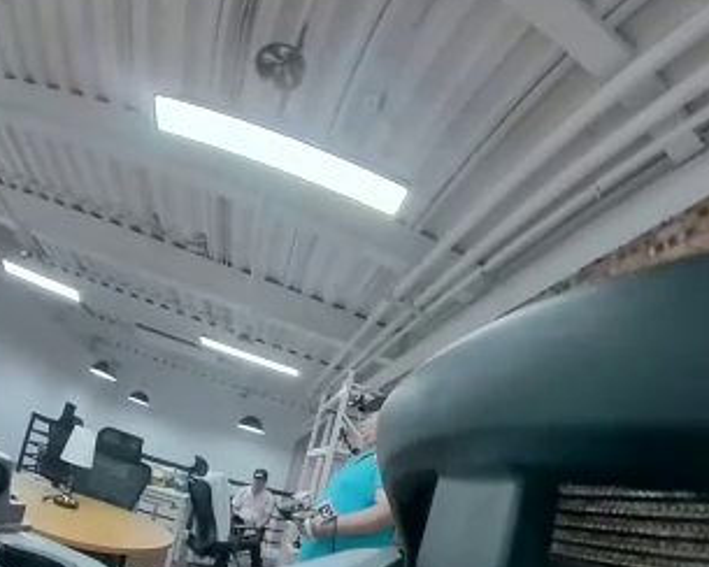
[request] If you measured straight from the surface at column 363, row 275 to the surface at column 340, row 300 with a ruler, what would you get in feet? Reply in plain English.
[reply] roughly 2.0 ft
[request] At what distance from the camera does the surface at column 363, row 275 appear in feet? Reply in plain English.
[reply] Estimated at 10.5 ft.
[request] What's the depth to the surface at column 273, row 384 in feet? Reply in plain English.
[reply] Around 16.4 ft.
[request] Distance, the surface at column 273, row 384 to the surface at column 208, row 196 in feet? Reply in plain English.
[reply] approx 9.8 ft
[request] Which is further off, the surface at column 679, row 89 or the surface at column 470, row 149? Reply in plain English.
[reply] It's the surface at column 470, row 149.
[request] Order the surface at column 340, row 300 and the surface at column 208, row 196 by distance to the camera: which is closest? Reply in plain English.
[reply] It's the surface at column 208, row 196.
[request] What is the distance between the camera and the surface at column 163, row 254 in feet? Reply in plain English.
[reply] That's 11.8 ft.
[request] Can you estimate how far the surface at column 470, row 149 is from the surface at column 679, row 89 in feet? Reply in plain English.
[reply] That's roughly 3.7 ft.
